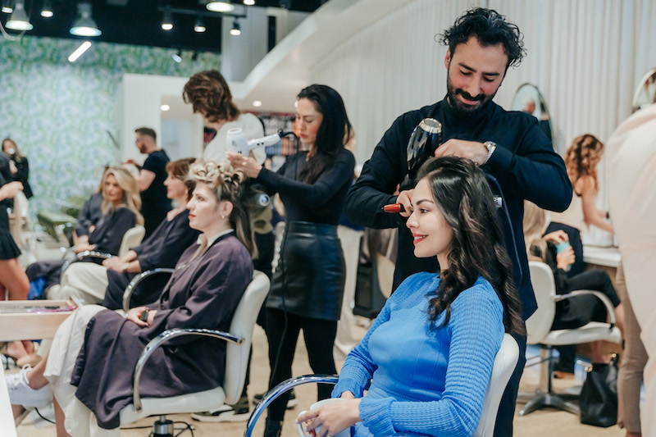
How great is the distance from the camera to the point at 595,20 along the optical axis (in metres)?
4.66

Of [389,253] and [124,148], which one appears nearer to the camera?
[389,253]

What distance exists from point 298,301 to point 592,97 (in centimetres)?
308

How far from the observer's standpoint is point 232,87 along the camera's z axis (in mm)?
11070

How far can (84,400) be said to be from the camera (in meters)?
2.21

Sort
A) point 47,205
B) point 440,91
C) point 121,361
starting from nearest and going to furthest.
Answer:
point 121,361
point 440,91
point 47,205

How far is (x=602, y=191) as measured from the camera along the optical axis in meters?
4.61

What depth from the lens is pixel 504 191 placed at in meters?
1.60

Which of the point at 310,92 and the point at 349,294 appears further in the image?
the point at 349,294

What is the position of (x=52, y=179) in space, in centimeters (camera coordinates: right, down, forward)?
(-464, -66, 1177)

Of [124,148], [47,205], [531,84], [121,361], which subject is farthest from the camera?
[47,205]

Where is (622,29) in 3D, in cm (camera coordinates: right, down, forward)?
(190, -122, 450)

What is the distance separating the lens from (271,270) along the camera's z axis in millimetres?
3453

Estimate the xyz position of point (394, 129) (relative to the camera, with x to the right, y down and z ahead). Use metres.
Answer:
(0.17, -0.23, 1.79)

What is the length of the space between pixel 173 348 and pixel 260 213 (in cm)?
107

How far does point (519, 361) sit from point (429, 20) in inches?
203

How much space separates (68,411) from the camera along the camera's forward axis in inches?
88.2

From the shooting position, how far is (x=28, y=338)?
2.30 meters

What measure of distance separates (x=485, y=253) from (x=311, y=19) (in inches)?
262

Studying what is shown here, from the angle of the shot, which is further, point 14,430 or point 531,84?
point 531,84

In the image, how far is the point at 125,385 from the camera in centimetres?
221

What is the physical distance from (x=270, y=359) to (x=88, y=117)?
34.3 ft

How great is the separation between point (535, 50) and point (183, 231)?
3119 mm
